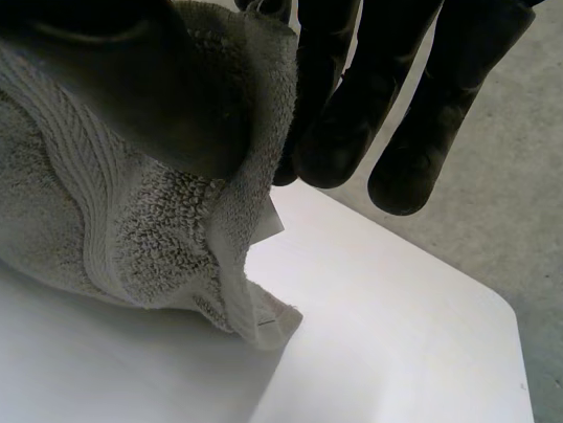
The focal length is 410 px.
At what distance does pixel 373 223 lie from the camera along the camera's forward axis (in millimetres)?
758

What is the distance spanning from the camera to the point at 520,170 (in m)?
0.65

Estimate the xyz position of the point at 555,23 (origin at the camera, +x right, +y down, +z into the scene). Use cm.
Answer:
(38.3, -26.3, 58.6)

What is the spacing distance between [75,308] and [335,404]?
9.08 inches

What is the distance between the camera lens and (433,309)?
564 millimetres

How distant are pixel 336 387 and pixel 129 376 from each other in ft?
0.59

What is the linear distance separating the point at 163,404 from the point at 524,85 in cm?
64.3

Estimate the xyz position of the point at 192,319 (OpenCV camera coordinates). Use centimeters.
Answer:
(-8.0, 9.6, 36.4)

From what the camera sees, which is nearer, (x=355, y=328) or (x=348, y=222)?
(x=355, y=328)

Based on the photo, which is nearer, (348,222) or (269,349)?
(269,349)

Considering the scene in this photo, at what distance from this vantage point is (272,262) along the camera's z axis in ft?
1.68

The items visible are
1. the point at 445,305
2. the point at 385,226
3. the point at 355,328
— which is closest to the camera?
the point at 355,328

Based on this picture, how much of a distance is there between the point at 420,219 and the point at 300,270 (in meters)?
0.32

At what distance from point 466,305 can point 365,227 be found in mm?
201

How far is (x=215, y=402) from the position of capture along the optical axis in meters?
0.31

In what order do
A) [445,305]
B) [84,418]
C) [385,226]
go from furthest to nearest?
[385,226], [445,305], [84,418]

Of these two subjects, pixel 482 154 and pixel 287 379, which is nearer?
pixel 287 379

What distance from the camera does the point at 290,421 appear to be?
1.048ft

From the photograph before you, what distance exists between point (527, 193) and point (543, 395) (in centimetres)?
36.8

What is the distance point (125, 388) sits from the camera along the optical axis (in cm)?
28.7

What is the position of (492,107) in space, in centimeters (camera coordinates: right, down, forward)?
(32.6, -16.1, 64.3)

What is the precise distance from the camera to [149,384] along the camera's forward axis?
29.7 cm

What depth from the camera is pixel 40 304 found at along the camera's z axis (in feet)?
1.03
